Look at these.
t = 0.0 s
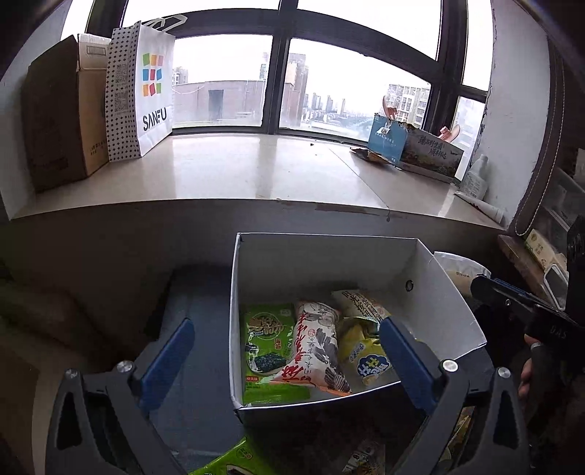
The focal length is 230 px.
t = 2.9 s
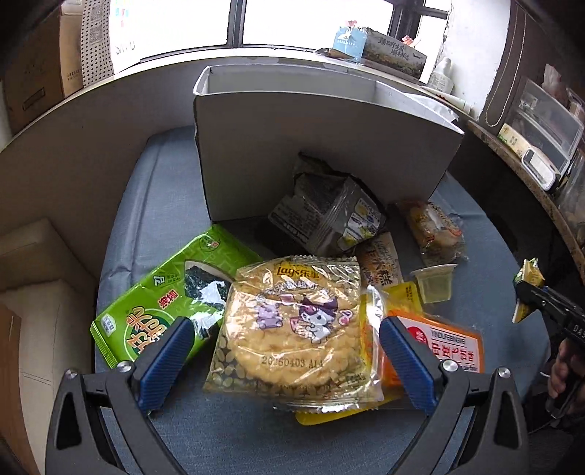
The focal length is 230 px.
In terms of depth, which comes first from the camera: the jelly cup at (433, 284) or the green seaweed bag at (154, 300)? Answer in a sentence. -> The nearer to the camera, of the jelly cup at (433, 284) and the green seaweed bag at (154, 300), is the green seaweed bag.
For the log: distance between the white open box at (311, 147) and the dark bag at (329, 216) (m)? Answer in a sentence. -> In the real scene, the white open box at (311, 147) and the dark bag at (329, 216) are separated by 0.062 m, point to point.
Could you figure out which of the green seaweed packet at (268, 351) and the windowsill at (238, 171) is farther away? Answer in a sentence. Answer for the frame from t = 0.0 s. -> Out of the green seaweed packet at (268, 351) and the windowsill at (238, 171), the one further from the camera is the windowsill.
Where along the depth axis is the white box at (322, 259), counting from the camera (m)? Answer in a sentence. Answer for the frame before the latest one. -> The range from the camera to the white box at (322, 259) is 0.320 m.
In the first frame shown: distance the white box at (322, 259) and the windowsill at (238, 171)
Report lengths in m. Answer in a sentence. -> The white box at (322, 259) and the windowsill at (238, 171) are 0.244 m apart.
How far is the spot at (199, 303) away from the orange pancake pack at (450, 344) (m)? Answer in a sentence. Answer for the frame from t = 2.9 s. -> The real-world distance between the spot at (199, 303) and the orange pancake pack at (450, 344) is approximately 0.190 m.
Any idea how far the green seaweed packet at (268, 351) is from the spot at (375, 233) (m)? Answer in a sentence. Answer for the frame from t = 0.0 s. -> The segment joining the green seaweed packet at (268, 351) and the spot at (375, 233) has a length of 0.284 m.
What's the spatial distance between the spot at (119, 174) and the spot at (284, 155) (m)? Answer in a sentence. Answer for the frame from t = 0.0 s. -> The estimated distance from the spot at (284, 155) to the spot at (119, 174) is 0.411 m.
